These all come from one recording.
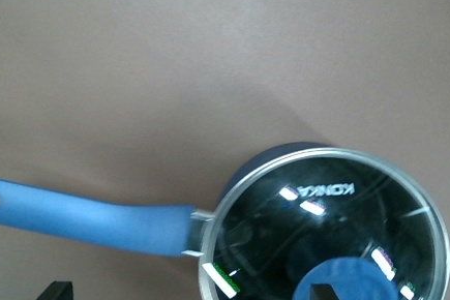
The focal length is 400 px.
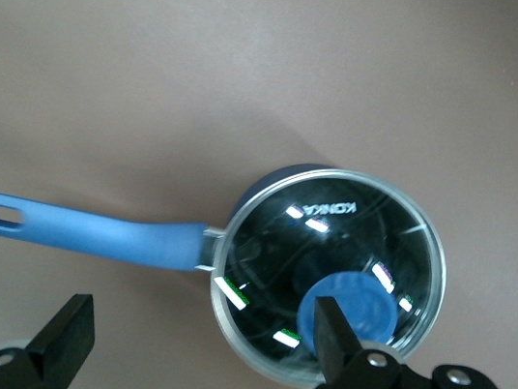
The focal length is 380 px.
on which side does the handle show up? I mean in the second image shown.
Left
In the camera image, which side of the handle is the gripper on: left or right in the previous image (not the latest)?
Right
